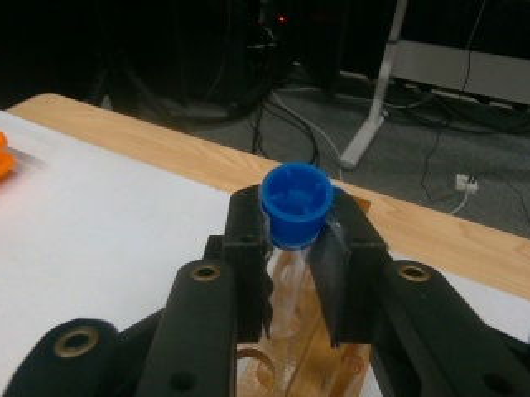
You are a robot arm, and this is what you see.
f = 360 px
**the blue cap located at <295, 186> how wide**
Looks like 1.5 centimeters.

